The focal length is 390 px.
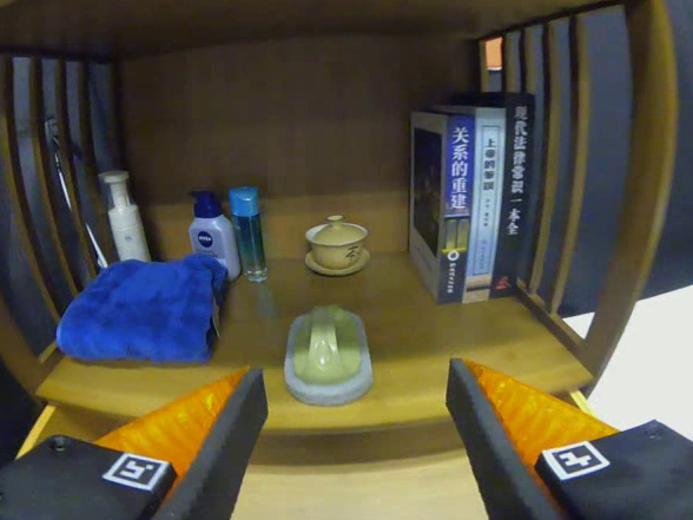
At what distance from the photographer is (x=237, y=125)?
1.667 feet

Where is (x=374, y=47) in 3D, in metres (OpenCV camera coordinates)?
(0.039, -0.343, 0.469)

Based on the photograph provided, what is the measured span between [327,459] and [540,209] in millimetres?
393

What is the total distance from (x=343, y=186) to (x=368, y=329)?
0.257 metres

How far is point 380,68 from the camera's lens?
0.484m

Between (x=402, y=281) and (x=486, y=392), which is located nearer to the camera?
(x=486, y=392)

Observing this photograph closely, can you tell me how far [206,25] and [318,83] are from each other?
19.8cm

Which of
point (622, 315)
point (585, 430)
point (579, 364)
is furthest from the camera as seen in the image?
point (579, 364)

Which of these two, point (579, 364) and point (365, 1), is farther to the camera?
point (579, 364)

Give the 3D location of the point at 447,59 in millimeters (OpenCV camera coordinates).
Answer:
(149, -334, 481)

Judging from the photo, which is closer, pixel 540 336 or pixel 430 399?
pixel 430 399

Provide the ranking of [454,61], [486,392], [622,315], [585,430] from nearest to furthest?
[585,430]
[486,392]
[622,315]
[454,61]

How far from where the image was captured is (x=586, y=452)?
0.218 ft

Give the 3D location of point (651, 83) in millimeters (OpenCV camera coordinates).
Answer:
(220, -137, 182)

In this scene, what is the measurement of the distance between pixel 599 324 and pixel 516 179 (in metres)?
0.202

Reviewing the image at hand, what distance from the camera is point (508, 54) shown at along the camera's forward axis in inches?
15.33

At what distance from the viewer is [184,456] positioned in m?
0.084

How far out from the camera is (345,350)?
0.340 meters

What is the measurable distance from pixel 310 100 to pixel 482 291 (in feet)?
1.236

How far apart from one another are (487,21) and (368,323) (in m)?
0.433

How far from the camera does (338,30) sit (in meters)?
0.416

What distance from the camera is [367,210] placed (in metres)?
0.584

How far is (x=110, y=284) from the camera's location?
1.278 feet
